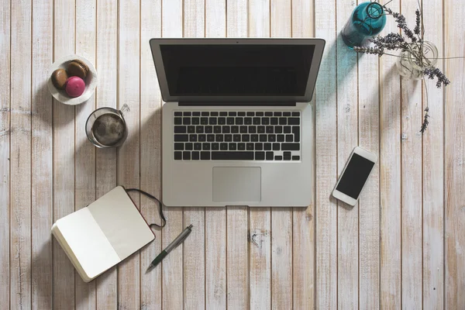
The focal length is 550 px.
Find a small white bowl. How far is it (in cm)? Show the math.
Pixel: (87, 80)
Edges: (63, 102), (84, 57)
Apparent size = √((84 − 63)² + (102 − 57)²) = 50 px
Real size ≈ 10.6 cm
Depth = focal length × real size ÷ apparent size = 550 × 10.6 ÷ 50 = 116.6 cm
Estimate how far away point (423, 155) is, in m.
1.212
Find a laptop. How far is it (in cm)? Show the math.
Pixel: (236, 121)
Edges: (235, 39), (239, 204)
Apparent size = √((239 − 235)² + (204 − 39)²) = 165 px
Real size ≈ 35.3 cm
Depth = focal length × real size ÷ apparent size = 550 × 35.3 ÷ 165 = 117.7 cm
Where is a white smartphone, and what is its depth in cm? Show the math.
Pixel: (354, 176)
Edges: (342, 201), (366, 150)
Apparent size = √((366 − 342)² + (201 − 150)²) = 56 px
Real size ≈ 12.2 cm
Depth = focal length × real size ÷ apparent size = 550 × 12.2 ÷ 56 = 119.8 cm
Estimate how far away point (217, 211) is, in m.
1.206
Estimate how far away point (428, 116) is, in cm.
118.2
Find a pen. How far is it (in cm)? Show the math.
Pixel: (171, 246)
Edges: (148, 268), (191, 226)
Apparent size = √((191 − 148)² + (268 − 226)²) = 60 px
Real size ≈ 13.0 cm
Depth = focal length × real size ÷ apparent size = 550 × 13.0 ÷ 60 = 119.2 cm
